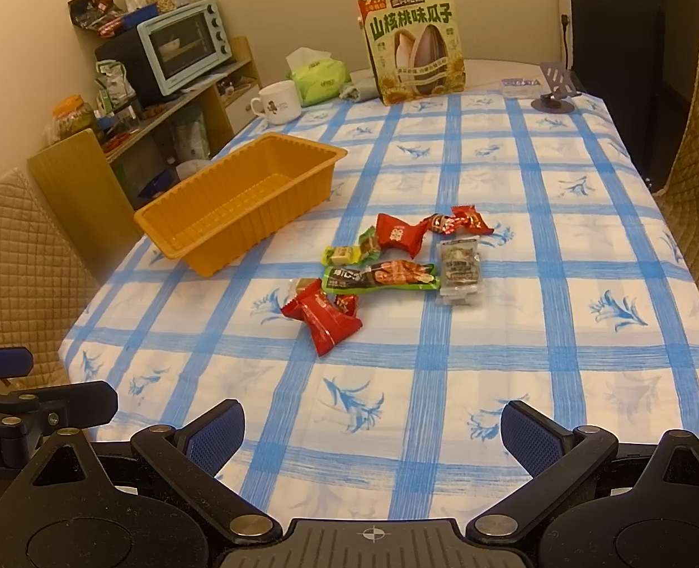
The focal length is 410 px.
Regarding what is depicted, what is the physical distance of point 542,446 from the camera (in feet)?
0.309

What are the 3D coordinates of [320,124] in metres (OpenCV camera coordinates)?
(-0.063, -0.327, 0.816)

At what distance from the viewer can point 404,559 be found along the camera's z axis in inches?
1.90

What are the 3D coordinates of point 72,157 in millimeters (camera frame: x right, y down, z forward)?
(-787, -366, 960)

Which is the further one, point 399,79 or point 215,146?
point 215,146

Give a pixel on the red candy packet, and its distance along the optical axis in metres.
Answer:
(322, 318), 0.382 metres

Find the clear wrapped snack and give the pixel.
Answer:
(461, 268)

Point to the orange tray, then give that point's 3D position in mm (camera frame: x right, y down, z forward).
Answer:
(240, 231), at (-135, -65, 505)

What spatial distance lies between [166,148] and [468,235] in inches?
59.61

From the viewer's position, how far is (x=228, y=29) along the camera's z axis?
1460mm

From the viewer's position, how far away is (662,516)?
0.150ft

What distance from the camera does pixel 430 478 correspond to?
27.6 cm

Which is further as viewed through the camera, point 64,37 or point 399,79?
point 64,37

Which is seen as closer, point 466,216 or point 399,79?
point 466,216

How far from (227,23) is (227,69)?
0.243 metres

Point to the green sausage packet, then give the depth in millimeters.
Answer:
[381,277], 403 millimeters

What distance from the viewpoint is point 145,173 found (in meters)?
1.517

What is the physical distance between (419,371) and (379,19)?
0.677 metres

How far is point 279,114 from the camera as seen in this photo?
2.811ft

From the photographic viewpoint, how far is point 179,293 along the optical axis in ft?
1.669

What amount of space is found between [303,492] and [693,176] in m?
1.094
